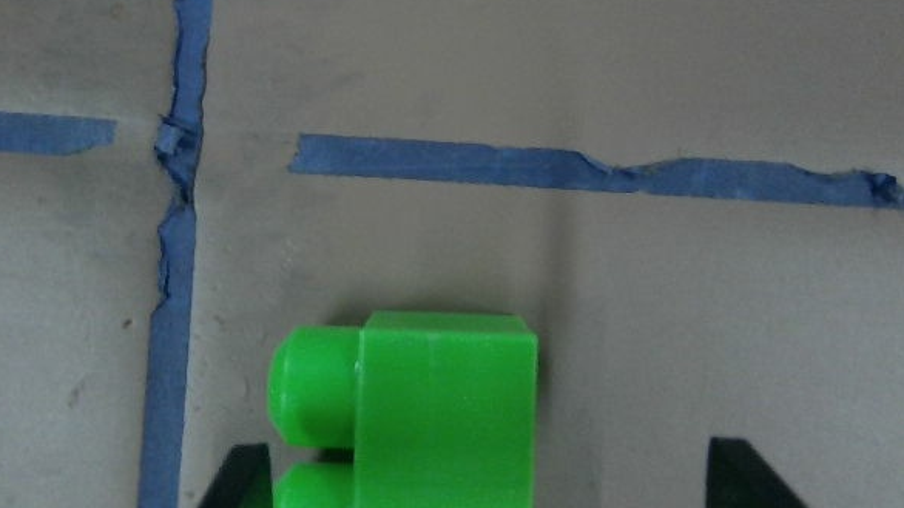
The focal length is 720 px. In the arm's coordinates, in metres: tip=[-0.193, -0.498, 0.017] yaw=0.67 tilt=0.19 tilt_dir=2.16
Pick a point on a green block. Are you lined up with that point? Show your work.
Green block: at (426, 392)
Where the gripper would land: (484, 457)
Error right in the image: about -0.013 m
Error up in the image: about 0.016 m
Image right, in the arm's axes = (cos(yaw), sin(yaw)) = (cos(0.67), sin(0.67)) = (0.784, 0.621)
Image up, in the arm's axes = (-sin(yaw), cos(yaw)) = (-0.621, 0.784)
Move = error right * image right + error up * image up = -0.013 * (0.784, 0.621) + 0.016 * (-0.621, 0.784) = (-0.020, 0.004) m
New position = tip + move = (-0.193, -0.498) + (-0.020, 0.004) = (-0.213, -0.494) m
Length of the move = sqrt((-0.020)^2 + 0.004^2) = 0.02040 m
Lined up (within 0.02 m)? 0.02040 >= 0.02, so no
